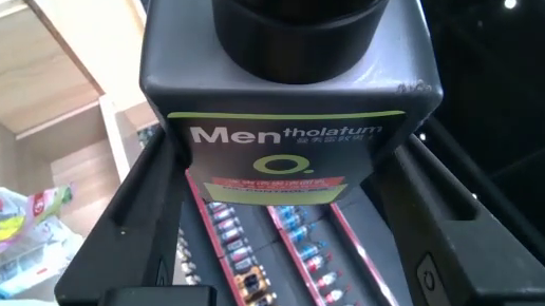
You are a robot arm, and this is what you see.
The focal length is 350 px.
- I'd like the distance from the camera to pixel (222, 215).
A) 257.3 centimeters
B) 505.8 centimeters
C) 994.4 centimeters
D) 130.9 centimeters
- A)
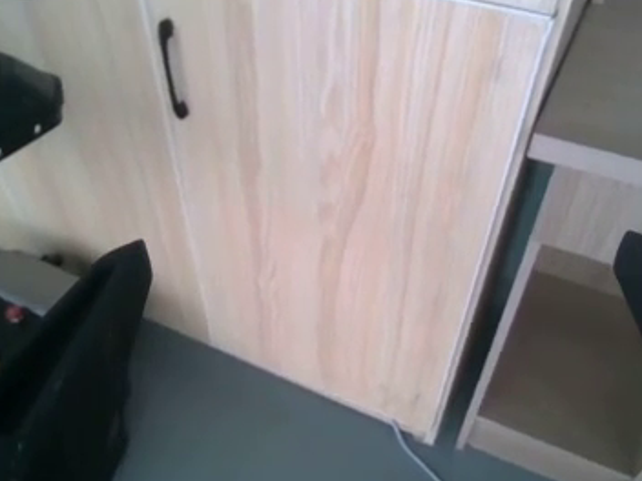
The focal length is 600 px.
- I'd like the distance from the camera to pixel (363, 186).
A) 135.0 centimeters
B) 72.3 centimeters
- B)
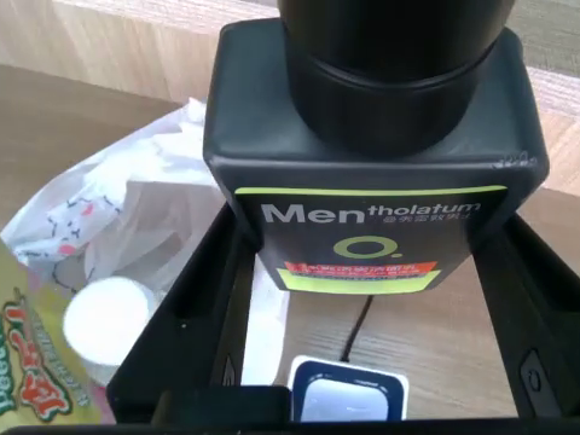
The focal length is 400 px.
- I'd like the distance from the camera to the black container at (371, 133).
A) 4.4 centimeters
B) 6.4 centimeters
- B)
